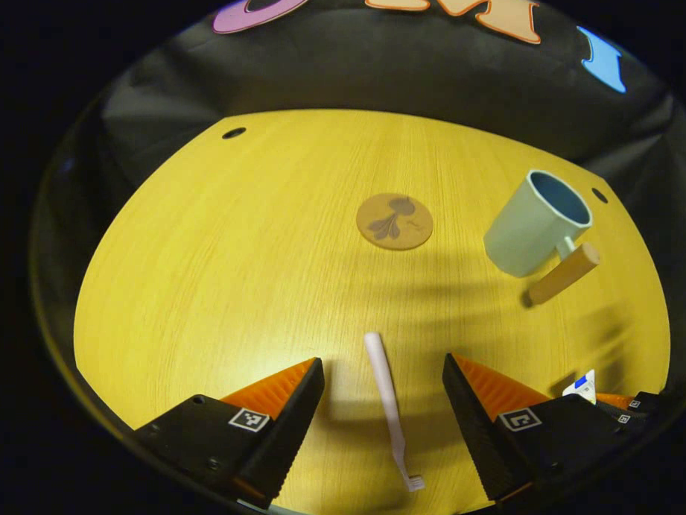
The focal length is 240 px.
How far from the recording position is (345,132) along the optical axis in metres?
0.40

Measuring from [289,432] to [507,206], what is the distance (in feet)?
0.85

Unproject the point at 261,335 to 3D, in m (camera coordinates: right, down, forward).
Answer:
(-0.074, 0.075, 0.190)

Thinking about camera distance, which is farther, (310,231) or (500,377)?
(310,231)

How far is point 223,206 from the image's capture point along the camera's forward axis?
0.29 meters

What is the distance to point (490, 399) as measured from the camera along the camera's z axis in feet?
0.25

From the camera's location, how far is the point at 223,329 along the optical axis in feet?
0.63

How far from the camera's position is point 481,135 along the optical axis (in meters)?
0.40

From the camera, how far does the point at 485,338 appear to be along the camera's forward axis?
0.579 feet

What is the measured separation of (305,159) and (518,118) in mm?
476

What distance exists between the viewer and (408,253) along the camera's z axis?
0.781 feet

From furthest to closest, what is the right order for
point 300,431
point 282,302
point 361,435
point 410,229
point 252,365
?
point 410,229 → point 282,302 → point 252,365 → point 361,435 → point 300,431

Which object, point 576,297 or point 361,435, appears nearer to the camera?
point 361,435

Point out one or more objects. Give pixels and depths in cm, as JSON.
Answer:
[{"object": "yellow desktop", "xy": [221, 259], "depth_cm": 23.7}, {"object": "cup", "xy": [538, 223], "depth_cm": 14.4}, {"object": "pale pink toothbrush", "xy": [388, 402], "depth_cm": 14.6}]

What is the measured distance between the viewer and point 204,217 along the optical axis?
0.915ft

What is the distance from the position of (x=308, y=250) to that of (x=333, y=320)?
0.09 meters

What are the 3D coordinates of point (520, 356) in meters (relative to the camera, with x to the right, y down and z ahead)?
(0.163, 0.108, 0.160)

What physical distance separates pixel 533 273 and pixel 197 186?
0.49m
